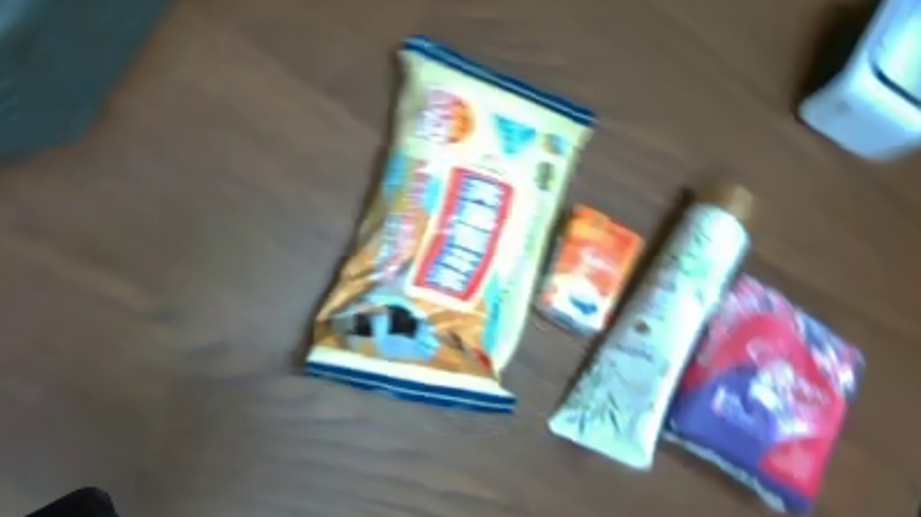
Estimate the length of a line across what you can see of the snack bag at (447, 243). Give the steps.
Real span ≈ 21.4 cm
Edge pixels: (405, 397), (494, 75)
Span in pixels = √((494 - 405)² + (397 - 75)²) = 334 px
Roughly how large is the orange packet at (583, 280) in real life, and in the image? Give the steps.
Real span ≈ 7.8 cm
Edge pixels: (563, 323), (611, 221)
Span in pixels = √((611 - 563)² + (323 - 221)²) = 113 px
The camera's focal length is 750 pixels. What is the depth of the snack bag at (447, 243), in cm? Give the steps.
Depth = focal length · real span / span in pixels = 750 · 21.4 / 334 = 48.1 cm
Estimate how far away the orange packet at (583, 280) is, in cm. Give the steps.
Depth = focal length · real span / span in pixels = 750 · 7.8 / 113 = 51.8 cm
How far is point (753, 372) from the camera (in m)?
0.507
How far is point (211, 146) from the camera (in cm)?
45.2
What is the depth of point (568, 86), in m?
0.541
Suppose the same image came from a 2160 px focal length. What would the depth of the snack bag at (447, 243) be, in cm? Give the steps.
Depth = focal length · real span / span in pixels = 2160 · 21.4 / 334 = 138.4 cm
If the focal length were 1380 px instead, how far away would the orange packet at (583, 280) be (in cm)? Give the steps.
Depth = focal length · real span / span in pixels = 1380 · 7.8 / 113 = 95.3 cm
